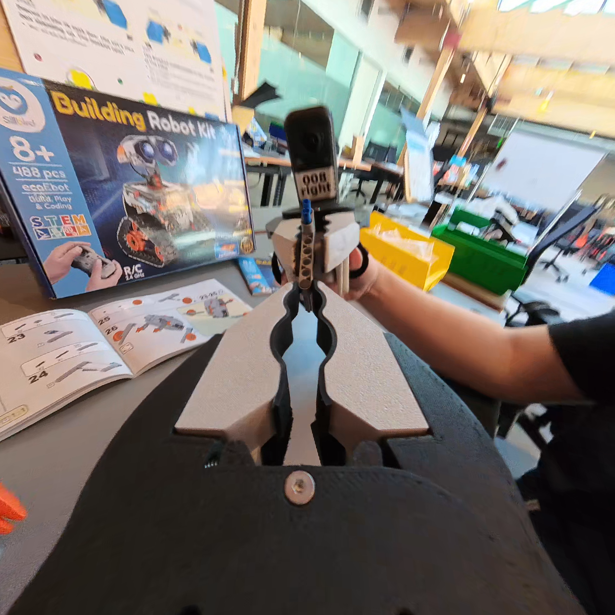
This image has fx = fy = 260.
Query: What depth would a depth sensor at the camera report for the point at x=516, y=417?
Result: That's 110.2 cm.
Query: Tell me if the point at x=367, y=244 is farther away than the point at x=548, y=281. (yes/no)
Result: no
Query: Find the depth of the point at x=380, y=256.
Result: Its depth is about 57.2 cm.
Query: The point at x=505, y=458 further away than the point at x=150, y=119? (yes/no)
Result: yes
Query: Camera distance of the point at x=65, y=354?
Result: The depth is 25.2 cm.
